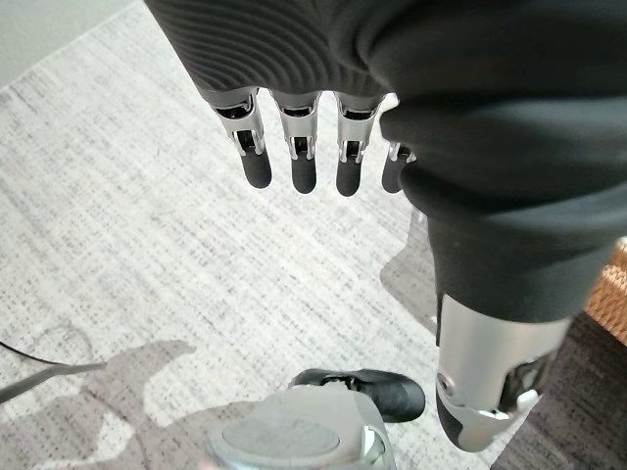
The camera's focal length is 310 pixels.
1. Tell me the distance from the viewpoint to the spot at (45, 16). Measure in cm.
Along the camera's viewing axis, the spot at (45, 16) is 69.0 centimeters out.
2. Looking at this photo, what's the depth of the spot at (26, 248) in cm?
The spot at (26, 248) appears at a camera distance of 51.7 centimeters.
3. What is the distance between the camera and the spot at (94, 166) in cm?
The range from the camera to the spot at (94, 166) is 57.1 centimeters.
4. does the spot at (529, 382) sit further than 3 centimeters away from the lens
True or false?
true
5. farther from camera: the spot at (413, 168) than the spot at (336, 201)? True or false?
false
